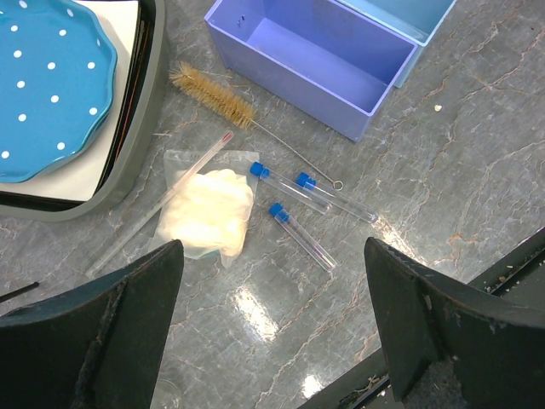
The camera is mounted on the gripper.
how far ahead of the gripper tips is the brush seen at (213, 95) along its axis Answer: 21.7 cm
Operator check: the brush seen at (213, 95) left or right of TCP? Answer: left
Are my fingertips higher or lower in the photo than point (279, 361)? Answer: higher
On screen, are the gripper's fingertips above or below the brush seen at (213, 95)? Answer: below
